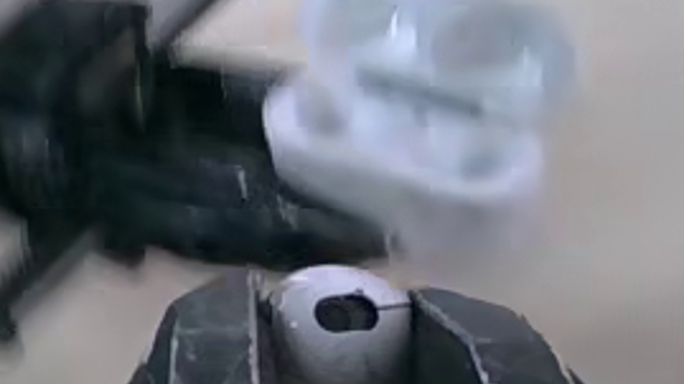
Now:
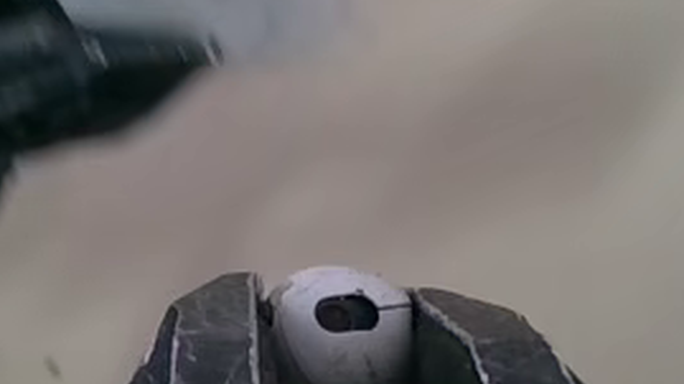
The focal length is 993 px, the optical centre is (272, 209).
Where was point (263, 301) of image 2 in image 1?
on the gripper
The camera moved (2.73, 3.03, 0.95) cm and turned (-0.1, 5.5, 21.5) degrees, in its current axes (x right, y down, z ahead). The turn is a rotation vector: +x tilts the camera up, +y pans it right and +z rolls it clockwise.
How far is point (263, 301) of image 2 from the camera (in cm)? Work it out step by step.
Same point in image 1: it moves with the camera, so can't triangulate
Depth by eye ≈ 9.2 cm
